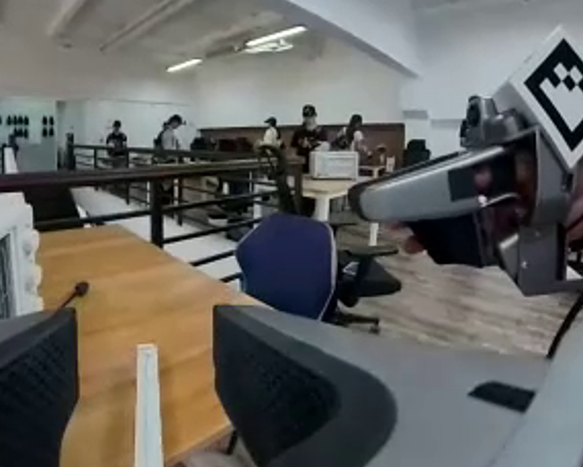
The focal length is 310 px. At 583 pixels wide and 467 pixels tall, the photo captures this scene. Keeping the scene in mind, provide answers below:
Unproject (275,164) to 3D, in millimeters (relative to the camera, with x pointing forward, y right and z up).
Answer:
(1617, -73, 348)

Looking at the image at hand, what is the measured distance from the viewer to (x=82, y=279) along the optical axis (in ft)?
2.27

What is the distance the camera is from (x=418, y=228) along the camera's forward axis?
0.856 ft

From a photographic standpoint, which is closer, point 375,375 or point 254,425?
point 375,375

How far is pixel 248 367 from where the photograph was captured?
0.09 meters

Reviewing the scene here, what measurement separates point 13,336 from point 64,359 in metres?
0.02

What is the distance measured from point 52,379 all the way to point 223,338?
0.05 m

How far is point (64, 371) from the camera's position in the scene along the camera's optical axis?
0.238 ft

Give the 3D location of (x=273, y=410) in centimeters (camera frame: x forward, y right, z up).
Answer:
(8.3, -0.2, -4.7)

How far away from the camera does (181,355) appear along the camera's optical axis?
21.26 inches

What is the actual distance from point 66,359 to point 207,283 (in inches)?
30.31

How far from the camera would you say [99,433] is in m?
0.34

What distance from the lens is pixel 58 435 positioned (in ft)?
0.23

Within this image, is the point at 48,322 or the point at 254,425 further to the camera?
the point at 254,425

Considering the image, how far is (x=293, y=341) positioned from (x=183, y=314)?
0.64 m

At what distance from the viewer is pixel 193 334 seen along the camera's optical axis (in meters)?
0.60

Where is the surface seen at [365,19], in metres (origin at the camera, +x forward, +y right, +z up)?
(2.798, 0.893, 2.009)

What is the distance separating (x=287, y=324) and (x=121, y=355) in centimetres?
53.1

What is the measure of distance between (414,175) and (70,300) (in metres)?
0.70

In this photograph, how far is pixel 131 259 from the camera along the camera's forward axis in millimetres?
875
